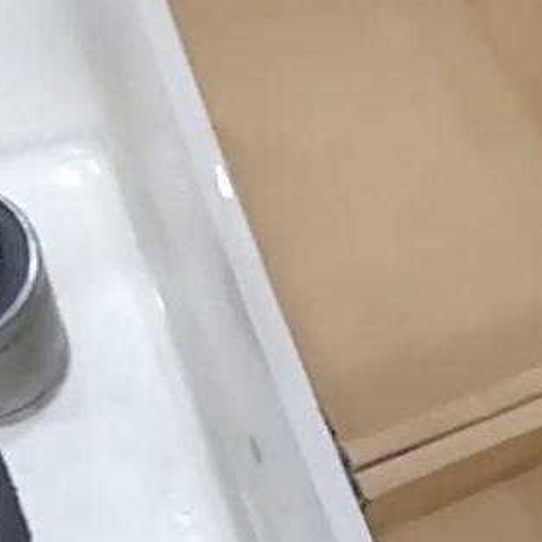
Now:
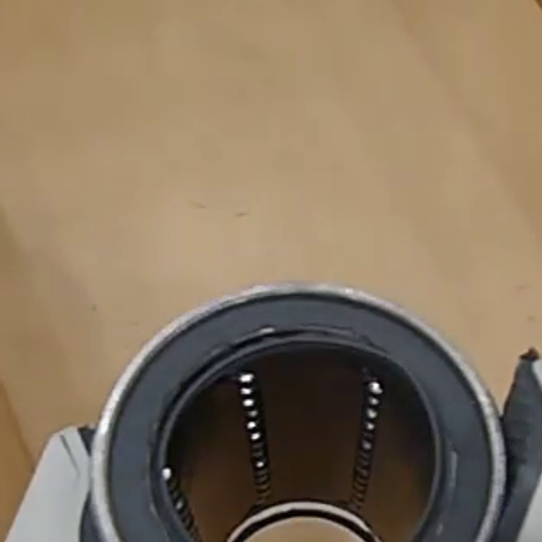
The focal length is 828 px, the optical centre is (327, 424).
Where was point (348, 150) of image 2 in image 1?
[412, 62]
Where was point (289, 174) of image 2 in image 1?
[371, 72]
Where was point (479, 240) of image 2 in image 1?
[500, 131]
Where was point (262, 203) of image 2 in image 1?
[352, 89]
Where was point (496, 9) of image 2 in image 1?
out of view
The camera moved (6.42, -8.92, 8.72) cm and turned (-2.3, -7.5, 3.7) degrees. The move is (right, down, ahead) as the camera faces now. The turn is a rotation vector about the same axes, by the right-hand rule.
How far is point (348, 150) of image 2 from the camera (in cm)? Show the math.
Same point in image 1: (412, 62)
Lens distortion: small
Corrected for the turn = (412, 62) rotated by (2.3, 7.5, -3.7) degrees = (500, 5)
Parallax in x = 500 - 348 = 152 px
Pixels from centre = 500 - 327 = 173 px
Depth = (focal length * move right - pixels from centre * move ahead) / parallax = (828 * 6.42 - 173 * 8.72) / 152 = (5315.76 - 1508.56) / 152 = 3807.2 / 152 = 25.0 cm
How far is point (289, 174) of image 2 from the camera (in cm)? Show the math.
Same point in image 1: (371, 72)
Lens distortion: small
Corrected for the turn = (371, 72) rotated by (2.3, 7.5, -3.7) degrees = (458, 21)
Parallax in x = 458 - 289 = 169 px
Pixels from centre = 458 - 327 = 131 px
Depth = (focal length * move right - pixels from centre * move ahead) / parallax = (828 * 6.42 - 131 * 8.72) / 169 = (5315.76 - 1142.32) / 169 = 4173.44 / 169 = 24.7 cm
